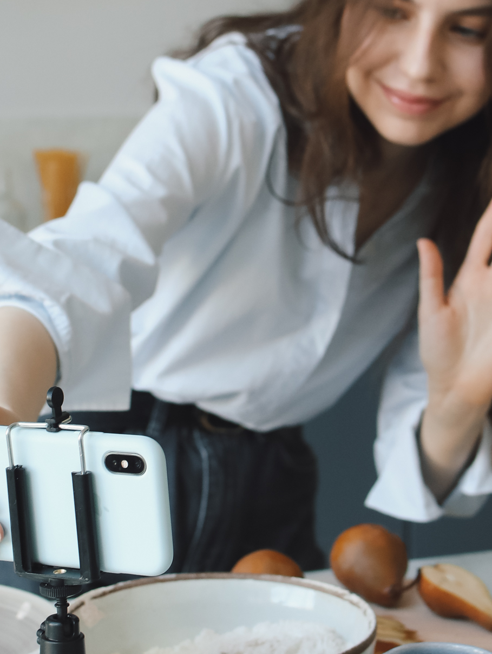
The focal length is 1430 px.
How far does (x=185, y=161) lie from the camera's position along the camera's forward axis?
4.42 ft

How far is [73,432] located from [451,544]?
1.85 m

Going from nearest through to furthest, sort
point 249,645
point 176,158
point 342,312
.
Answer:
point 249,645 < point 176,158 < point 342,312

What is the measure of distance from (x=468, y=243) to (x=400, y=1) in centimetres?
31

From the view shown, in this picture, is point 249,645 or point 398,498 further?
point 398,498

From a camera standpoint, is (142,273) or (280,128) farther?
(280,128)

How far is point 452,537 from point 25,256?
1.52 metres

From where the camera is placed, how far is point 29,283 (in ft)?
3.59

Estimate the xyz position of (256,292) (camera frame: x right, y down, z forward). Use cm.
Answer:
(1, -4, 152)

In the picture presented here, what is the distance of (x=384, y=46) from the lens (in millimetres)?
1376

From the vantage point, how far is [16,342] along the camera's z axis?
41.7 inches

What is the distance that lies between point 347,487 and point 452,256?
92 centimetres

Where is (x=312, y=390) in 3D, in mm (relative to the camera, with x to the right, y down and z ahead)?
(75, 71, 1616)

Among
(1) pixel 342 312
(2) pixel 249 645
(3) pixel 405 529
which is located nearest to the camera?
(2) pixel 249 645

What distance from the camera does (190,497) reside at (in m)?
1.57

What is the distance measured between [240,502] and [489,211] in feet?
1.48

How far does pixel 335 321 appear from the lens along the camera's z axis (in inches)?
61.1

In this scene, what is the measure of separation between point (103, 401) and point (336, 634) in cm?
33

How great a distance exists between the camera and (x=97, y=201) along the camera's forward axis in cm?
125

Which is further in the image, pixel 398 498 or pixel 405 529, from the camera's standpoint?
pixel 405 529

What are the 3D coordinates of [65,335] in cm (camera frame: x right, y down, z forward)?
(-14, 1, 109)

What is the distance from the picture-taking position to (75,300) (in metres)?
1.11

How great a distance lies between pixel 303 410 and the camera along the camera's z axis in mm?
1641
